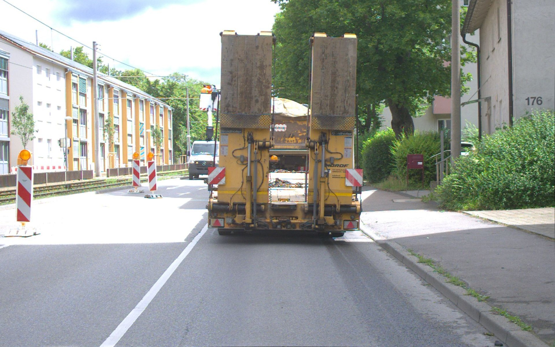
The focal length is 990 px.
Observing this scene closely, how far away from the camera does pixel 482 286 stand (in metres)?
10.7

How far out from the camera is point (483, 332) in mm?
8571

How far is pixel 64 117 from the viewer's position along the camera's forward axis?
7622 centimetres

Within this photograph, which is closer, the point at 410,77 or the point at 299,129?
the point at 299,129

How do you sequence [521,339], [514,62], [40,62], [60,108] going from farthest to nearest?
[60,108], [40,62], [514,62], [521,339]

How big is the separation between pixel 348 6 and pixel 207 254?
22597 mm

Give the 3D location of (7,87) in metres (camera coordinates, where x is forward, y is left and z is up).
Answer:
(61.55, 16.67, 5.09)

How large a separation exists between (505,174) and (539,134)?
4.41 ft

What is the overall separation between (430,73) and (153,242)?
23450mm

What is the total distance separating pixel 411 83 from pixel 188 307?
97.1 feet

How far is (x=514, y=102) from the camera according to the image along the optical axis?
27226 mm

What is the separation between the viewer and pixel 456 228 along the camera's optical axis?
723 inches

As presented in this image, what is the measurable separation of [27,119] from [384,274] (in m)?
49.1

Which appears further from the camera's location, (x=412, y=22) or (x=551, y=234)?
(x=412, y=22)

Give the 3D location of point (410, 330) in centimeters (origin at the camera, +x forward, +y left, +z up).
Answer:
(873, -119, -140)

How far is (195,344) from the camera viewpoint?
8.08 meters

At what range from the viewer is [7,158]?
61505 mm

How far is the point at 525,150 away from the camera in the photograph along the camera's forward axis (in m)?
22.6

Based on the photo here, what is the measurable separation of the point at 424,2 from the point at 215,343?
1153 inches

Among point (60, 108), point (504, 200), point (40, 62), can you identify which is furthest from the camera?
point (60, 108)

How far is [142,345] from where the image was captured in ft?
26.1

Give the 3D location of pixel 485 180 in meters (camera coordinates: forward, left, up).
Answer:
(22.48, -4.76, -0.23)
